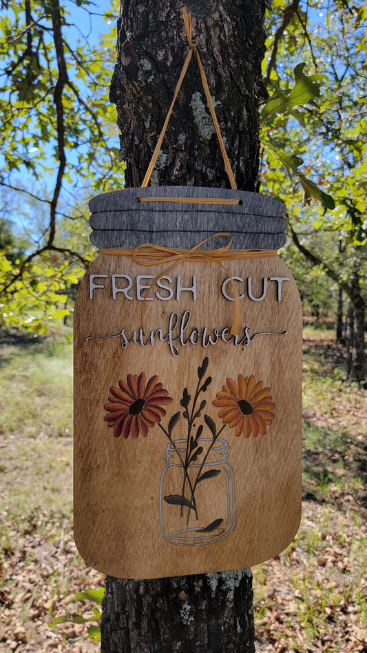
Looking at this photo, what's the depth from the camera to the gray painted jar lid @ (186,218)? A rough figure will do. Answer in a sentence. The camera sees the gray painted jar lid @ (186,218) at a depth of 15 in.
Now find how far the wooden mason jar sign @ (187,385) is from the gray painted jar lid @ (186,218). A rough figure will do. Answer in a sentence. The distance of the gray painted jar lid @ (186,218) from the wooden mason jar sign @ (187,385) is about 5 in.
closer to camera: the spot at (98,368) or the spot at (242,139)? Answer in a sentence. Between the spot at (98,368) and the spot at (242,139), the one more in the foreground is the spot at (98,368).
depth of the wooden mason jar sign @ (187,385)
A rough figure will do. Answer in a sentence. The z-distance from the camera to the wooden mason jar sign @ (187,385) is 15 in.
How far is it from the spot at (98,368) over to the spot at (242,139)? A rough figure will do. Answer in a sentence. The spot at (98,368) and the spot at (242,139) are 10 in apart.
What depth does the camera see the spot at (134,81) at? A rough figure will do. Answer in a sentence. Along the camera's viewing axis, the spot at (134,81) is 16 in out.
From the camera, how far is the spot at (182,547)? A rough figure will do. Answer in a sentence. Along the camera's viewing axis, the spot at (182,547) is 15 in out.
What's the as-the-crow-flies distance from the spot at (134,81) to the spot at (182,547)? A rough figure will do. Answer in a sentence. Going straight from the spot at (134,81) to the spot at (182,547) covers 15 in.
